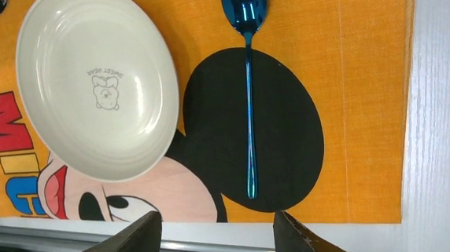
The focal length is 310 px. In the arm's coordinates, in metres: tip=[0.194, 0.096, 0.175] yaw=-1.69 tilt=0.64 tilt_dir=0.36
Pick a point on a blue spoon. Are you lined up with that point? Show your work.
Blue spoon: at (244, 0)
Going straight down, the gripper lands at: (274, 144)
Gap right in the image ≈ -0.025 m
Gap up in the image ≈ 0.120 m
Image right, in the arm's axes = (cos(yaw), sin(yaw)) = (cos(-1.69), sin(-1.69)) = (-0.119, -0.993)
Image up, in the arm's axes = (-sin(yaw), cos(yaw)) = (0.993, -0.119)
Move = gap right * image right + gap up * image up = -0.025 * (-0.119, -0.993) + 0.120 * (0.993, -0.119) = (0.122, 0.011) m
New position = tip + move = (0.194, 0.096) + (0.122, 0.011) = (0.316, 0.107) m
Distance to move = sqrt(0.122^2 + 0.011^2) = 0.122 m
Lined up (within 0.02 m)? 0.122 >= 0.02, so no
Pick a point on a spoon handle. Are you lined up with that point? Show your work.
Spoon handle: at (251, 147)
Going straight down, the gripper lands at: (274, 144)
Gap right in the image ≈ -0.022 m
Gap up in the image ≈ -0.006 m
Image right, in the arm's axes = (cos(yaw), sin(yaw)) = (cos(-1.69), sin(-1.69)) = (-0.119, -0.993)
Image up, in the arm's axes = (-sin(yaw), cos(yaw)) = (0.993, -0.119)
Move = gap right * image right + gap up * image up = -0.022 * (-0.119, -0.993) + (-0.006) * (0.993, -0.119) = (-0.003, 0.023) m
New position = tip + move = (0.194, 0.096) + (-0.003, 0.023) = (0.191, 0.119) m
Distance to move = sqrt((-0.003)^2 + 0.023^2) = 0.023 m
Lined up (within 0.02 m)? 0.023 >= 0.02, so no
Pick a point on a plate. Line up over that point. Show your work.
Plate: at (97, 77)
Going straight down, the gripper lands at: (274, 144)
Gap right in the image ≈ -0.194 m
Gap up in the image ≈ 0.060 m
Image right, in the arm's axes = (cos(yaw), sin(yaw)) = (cos(-1.69), sin(-1.69)) = (-0.119, -0.993)
Image up, in the arm's axes = (-sin(yaw), cos(yaw)) = (0.993, -0.119)
Move = gap right * image right + gap up * image up = -0.194 * (-0.119, -0.993) + 0.060 * (0.993, -0.119) = (0.083, 0.186) m
New position = tip + move = (0.194, 0.096) + (0.083, 0.186) = (0.277, 0.282) m
Distance to move = sqrt(0.083^2 + 0.186^2) = 0.204 m
Already lined up (within 0.02 m)? 0.204 >= 0.02, so no
